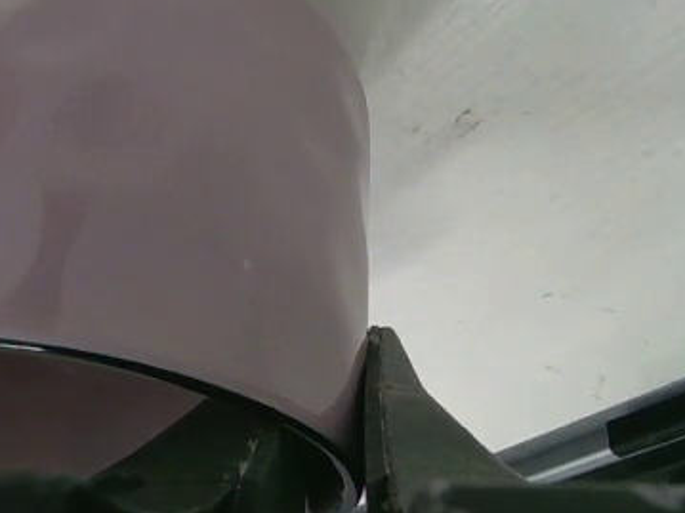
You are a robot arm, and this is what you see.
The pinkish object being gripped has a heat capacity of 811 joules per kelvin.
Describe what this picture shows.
A close-up of a glossy pinkish cup-like object with a dark rim, held by dark gripper fingers above a pale, scuffed surface.
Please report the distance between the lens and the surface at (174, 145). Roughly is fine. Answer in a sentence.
The camera is 103 millimeters from the surface at (174, 145).
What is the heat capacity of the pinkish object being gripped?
Its heat capacity is 811 joules per kelvin.
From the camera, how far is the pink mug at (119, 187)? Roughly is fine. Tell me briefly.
95 millimeters, roughly.
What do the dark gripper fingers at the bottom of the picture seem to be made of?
Black rubber or plastic
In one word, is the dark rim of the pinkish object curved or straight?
Curved
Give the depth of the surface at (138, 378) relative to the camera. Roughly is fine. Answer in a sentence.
Its depth is about 159 millimeters.
